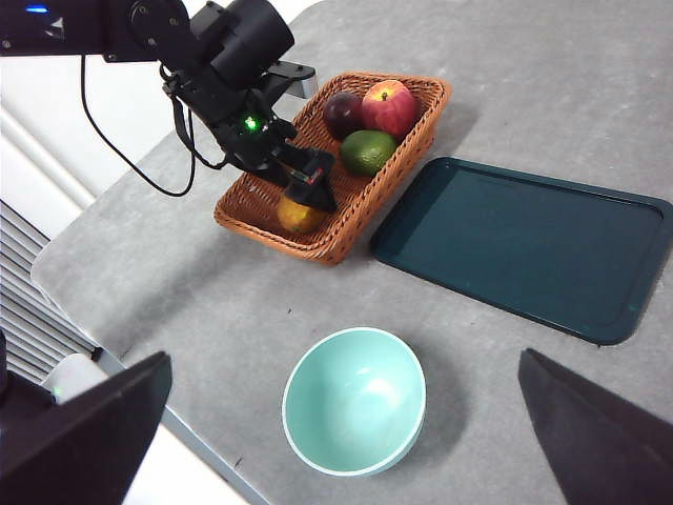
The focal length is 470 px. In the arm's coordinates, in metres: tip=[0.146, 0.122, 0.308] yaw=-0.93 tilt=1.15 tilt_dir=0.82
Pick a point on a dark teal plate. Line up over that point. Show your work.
Dark teal plate: at (525, 243)
Going straight down, the gripper lands: below the image
Offset right in the image ≈ 0.084 m
Offset up in the image ≈ 0.263 m
Image right, in the arm's axes = (cos(yaw), sin(yaw)) = (cos(-0.93), sin(-0.93)) = (0.598, -0.802)
Image up, in the arm's axes = (-sin(yaw), cos(yaw)) = (0.802, 0.598)
Move = offset right × image right + offset up × image up = 0.084 × (0.598, -0.802) + 0.263 × (0.802, 0.598) = (0.261, 0.090) m
New position = tip + move = (0.146, 0.122) + (0.261, 0.090) = (0.407, 0.212) m
Length of the move = √(0.261² + 0.090²) = 0.276 m
Lined up already (within 0.02 m)? 0.276 ≥ 0.02, so no
